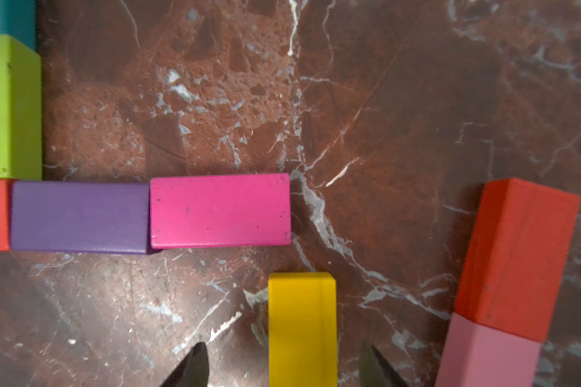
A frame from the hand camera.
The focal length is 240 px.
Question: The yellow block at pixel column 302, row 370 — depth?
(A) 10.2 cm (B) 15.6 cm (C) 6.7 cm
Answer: (A)

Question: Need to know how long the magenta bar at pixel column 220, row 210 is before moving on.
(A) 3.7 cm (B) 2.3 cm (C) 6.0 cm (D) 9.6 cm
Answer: (C)

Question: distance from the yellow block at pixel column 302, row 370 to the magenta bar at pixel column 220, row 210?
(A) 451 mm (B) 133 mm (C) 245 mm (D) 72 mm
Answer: (D)

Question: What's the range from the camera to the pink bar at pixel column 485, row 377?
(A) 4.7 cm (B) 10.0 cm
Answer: (B)

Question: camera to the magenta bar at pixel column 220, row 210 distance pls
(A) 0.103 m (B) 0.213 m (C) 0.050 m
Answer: (A)

